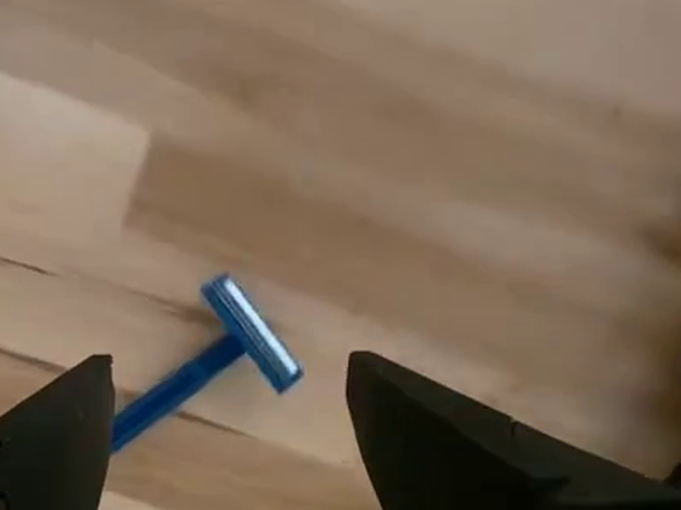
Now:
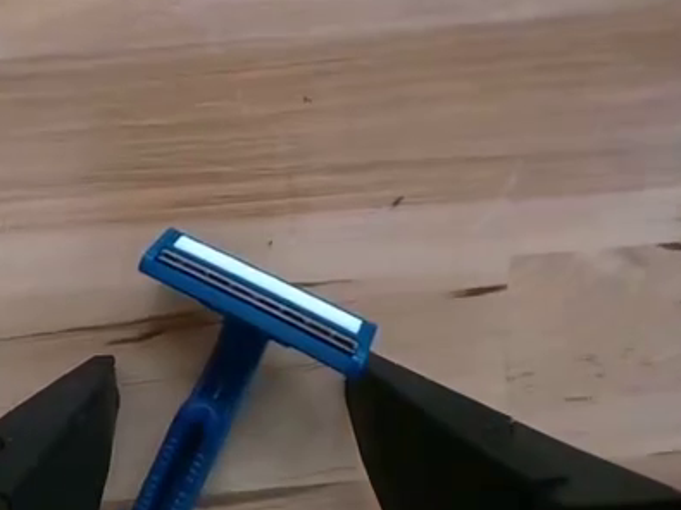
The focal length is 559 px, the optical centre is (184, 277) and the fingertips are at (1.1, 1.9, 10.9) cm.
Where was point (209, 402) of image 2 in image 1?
[202, 367]
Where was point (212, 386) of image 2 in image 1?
[206, 360]
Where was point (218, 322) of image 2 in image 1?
[223, 332]
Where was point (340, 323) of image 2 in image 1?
[286, 364]
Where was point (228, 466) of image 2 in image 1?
[198, 401]
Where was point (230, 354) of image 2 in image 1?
[222, 349]
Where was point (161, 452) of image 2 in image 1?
[167, 380]
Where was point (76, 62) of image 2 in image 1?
[219, 160]
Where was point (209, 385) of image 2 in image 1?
[205, 358]
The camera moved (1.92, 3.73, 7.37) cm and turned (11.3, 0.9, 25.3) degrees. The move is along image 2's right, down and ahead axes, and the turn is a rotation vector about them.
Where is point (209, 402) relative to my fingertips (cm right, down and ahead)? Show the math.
In image 1: (202, 367)
Lens distortion: small
With the camera's turn undone = (202, 367) rotated by (-11.3, -0.9, -25.3) degrees = (258, 466)
Shift in y = 466 − 402 = 64 px
Pixels from centre = 466 − 277 = 189 px
Depth = (focal length × move down − pixels from centre × move ahead) ÷ shift = (559 × 3.73 − 189 × 7.37) ÷ 64 = (2085.07 − 1392.93) ÷ 64 = 692.14 ÷ 64 = 10.8 cm
Right of the camera = (x − centre x) × depth ÷ focal length = (209 − 184) × 10.8 ÷ 559 = 0.5 cm
Down from the camera = (y − centre y) × depth ÷ focal length = (402 − 277) × 10.8 ÷ 559 = 2.4 cm
From the fingertips = (right, down, depth) − fingertips = (0.5, 2.4, 10.8) − (1.1, 1.9, 10.9) = (-0.6, 0.5, -0.1) cm
Would the fingertips close on that exact spot? yes
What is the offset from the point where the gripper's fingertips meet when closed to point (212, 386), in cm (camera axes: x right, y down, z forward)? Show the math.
In image 1: (206, 360)
Lens distortion: small
With the camera's turn undone = (206, 360) rotated by (-11.3, -0.9, -25.3) degrees = (258, 457)
Shift in y = 457 − 386 = 71 px
Pixels from centre = 457 − 277 = 180 px
Depth = (focal length × move down − pixels from centre × move ahead) ÷ shift = (559 × 3.73 − 180 × 7.37) ÷ 71 = (2085.07 − 1326.6) ÷ 71 = 758.47 ÷ 71 = 10.7 cm
Right of the camera = (x − centre x) × depth ÷ focal length = (212 − 184) × 10.7 ÷ 559 = 0.5 cm
Down from the camera = (y − centre y) × depth ÷ focal length = (386 − 277) × 10.7 ÷ 559 = 2.1 cm
From the fingertips = (right, down, depth) − fingertips = (0.5, 2.1, 10.7) − (1.1, 1.9, 10.9) = (-0.6, 0.2, -0.2) cm
Would the fingertips close on that exact spot? yes
